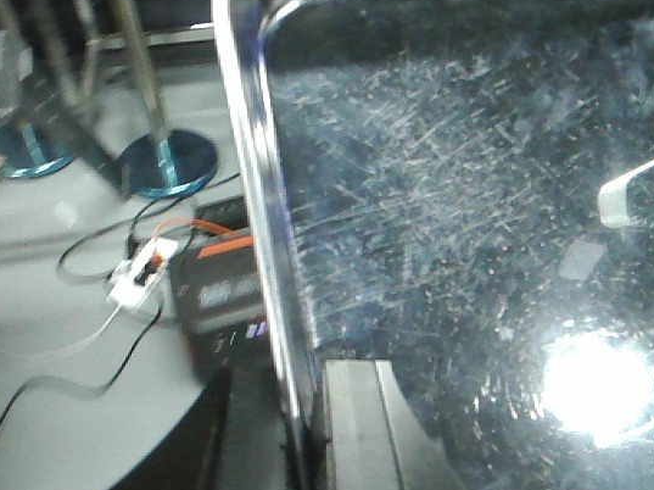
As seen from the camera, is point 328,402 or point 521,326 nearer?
point 328,402

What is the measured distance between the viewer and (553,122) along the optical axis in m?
0.191

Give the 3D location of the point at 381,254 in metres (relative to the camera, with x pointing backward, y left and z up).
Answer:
(-0.175, -0.016, -0.003)

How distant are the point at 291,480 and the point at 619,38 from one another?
0.179 meters

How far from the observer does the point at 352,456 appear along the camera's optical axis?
0.297 feet

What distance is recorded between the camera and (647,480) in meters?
0.183

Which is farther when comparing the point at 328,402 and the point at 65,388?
the point at 65,388

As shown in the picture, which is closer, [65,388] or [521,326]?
[521,326]

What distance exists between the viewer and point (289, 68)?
174mm

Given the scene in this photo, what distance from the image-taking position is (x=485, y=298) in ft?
0.575

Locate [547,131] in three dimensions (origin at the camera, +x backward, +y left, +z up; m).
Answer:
(-0.190, -0.068, 0.035)

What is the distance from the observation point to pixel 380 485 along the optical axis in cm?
8.3

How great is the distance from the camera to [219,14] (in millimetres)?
141

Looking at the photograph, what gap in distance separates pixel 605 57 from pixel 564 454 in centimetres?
12.4

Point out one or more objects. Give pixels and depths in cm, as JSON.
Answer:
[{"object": "silver tray", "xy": [464, 268], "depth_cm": 17.7}]

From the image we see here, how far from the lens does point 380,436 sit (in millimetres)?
94

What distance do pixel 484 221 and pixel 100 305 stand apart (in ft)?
4.412

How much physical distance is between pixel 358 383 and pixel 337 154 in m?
0.085
